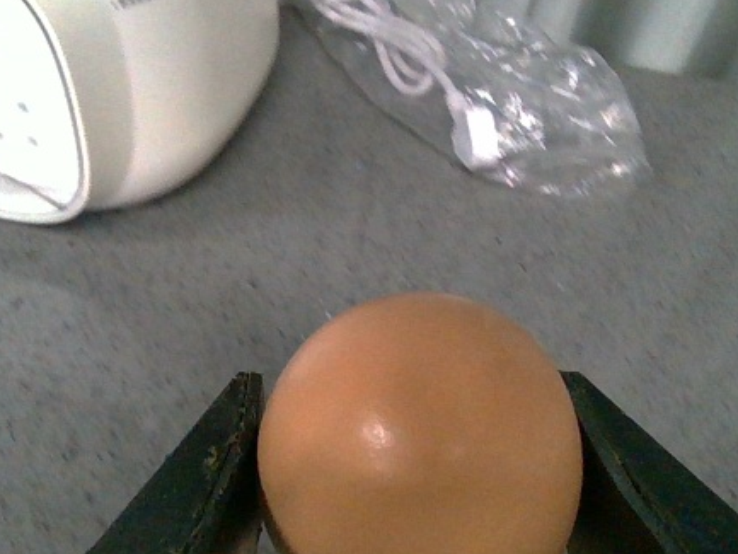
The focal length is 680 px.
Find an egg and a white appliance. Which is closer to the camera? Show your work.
Egg: at (421, 452), depth ≈ 7.7 cm
White appliance: at (34, 21), depth ≈ 23.8 cm
Depths: 7.7 < 23.8
Answer: egg
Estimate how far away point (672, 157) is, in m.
0.429
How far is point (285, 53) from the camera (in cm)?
48.6
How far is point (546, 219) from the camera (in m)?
0.379
